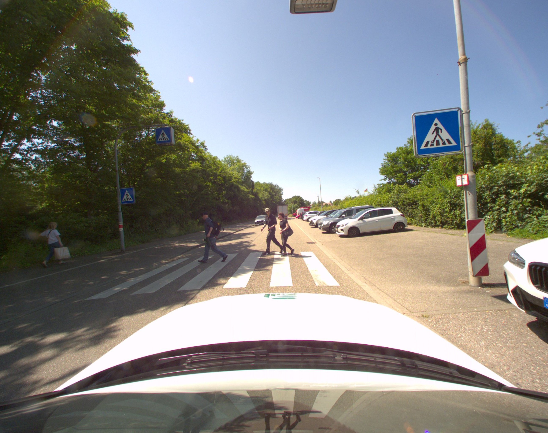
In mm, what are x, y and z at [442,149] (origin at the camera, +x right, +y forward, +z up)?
(3010, 3747, 1192)

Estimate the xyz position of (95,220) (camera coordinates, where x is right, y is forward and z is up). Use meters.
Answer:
(-9.32, 10.49, -0.25)

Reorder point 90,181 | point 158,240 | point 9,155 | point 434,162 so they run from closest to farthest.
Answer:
point 9,155 < point 90,181 < point 158,240 < point 434,162

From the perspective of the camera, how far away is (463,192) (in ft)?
31.4

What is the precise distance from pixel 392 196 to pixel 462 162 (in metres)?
4.40

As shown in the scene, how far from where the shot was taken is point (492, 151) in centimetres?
1257

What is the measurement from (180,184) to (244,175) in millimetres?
42211

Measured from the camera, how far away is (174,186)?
2156 cm

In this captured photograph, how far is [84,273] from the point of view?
654 centimetres

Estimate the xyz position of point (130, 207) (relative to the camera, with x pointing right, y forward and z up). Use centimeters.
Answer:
(-936, 1302, 48)

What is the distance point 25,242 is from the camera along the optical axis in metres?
9.13

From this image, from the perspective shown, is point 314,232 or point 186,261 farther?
point 314,232

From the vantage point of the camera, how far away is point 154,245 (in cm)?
1192

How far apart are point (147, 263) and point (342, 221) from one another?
386 inches

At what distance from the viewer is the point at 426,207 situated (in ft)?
38.6

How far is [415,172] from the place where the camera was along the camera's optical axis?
21.5 meters

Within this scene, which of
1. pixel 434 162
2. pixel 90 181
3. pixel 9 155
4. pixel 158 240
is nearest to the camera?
pixel 9 155

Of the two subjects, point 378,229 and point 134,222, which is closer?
point 378,229

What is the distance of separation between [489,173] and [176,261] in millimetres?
13382

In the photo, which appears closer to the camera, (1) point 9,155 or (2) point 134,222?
(1) point 9,155

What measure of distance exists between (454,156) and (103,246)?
20.9m

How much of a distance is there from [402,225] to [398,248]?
4775 mm

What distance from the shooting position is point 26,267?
24.2 feet
